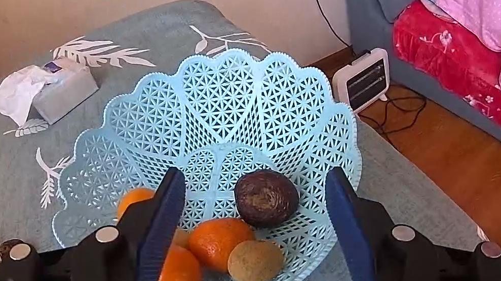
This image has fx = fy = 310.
**The dark round fruit at x=265, y=194 stays where it is. Does the small heater at x=361, y=83 need to be moved left or right to reach it?**
left

**The small heater at x=361, y=83 is the target. Which way does the light blue lattice basket at x=231, y=114 have to move in the image to reach it, right or left?**
right

**Imagine the robot picked up the brownish fruit at x=254, y=263 and placed it at the light blue lattice basket at x=231, y=114. Would it have moved the object closer to the camera or farther from the camera?**
farther

